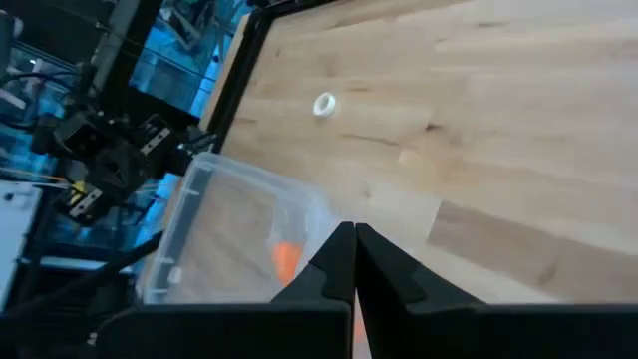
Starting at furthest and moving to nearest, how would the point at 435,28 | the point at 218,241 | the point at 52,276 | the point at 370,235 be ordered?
the point at 52,276 → the point at 218,241 → the point at 435,28 → the point at 370,235

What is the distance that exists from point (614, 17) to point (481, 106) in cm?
11.0

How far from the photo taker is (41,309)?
561 mm

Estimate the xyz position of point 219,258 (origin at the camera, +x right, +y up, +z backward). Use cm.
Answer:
(-18.2, -13.7, -56.6)

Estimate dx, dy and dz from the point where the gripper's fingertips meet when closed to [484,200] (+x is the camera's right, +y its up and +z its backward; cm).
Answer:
(13.1, 0.1, -17.0)

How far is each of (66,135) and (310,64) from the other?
1.201 feet

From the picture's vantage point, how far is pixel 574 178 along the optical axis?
239 millimetres

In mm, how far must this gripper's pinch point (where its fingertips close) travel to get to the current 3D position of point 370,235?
16

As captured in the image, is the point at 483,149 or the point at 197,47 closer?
the point at 483,149

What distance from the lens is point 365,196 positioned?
0.38 meters

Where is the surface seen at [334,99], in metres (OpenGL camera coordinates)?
(0.017, 0.119, -0.469)

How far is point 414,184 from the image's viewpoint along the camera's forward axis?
1.097 feet

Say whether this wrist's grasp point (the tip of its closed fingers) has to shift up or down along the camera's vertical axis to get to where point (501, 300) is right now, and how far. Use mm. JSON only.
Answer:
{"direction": "down", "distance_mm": 75}

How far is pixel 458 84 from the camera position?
331 mm

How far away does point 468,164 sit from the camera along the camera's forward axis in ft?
0.98

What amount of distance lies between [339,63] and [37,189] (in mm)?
3197

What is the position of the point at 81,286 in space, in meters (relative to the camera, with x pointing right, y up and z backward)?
(-0.451, -0.197, -0.594)

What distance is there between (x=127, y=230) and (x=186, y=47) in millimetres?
1821

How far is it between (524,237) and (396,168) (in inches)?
5.68

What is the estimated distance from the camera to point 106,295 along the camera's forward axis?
1.53m

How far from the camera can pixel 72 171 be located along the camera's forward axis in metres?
0.45

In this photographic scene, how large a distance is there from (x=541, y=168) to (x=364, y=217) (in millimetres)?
178

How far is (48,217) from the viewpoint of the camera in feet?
8.57

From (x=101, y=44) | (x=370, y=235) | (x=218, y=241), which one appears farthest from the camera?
(x=101, y=44)

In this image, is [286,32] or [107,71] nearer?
[286,32]

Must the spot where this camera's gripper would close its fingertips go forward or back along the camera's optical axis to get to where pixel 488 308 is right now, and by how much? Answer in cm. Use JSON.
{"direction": "back", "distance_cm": 7.4}
